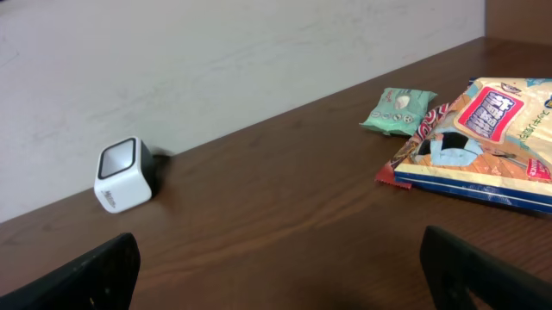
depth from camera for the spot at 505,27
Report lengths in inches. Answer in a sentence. The range from the camera to the spot at 505,27 is 21.3 inches.
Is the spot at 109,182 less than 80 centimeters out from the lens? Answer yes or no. yes
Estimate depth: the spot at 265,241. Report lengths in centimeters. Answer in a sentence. The spot at 265,241 sits 32.6 centimeters from the camera.
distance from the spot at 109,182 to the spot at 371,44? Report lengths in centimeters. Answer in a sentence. As the crow flies, the spot at 109,182 to the spot at 371,44 is 55.4 centimeters.
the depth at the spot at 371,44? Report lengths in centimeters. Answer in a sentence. From the viewpoint of this photo, the spot at 371,44 is 56.9 centimeters away.
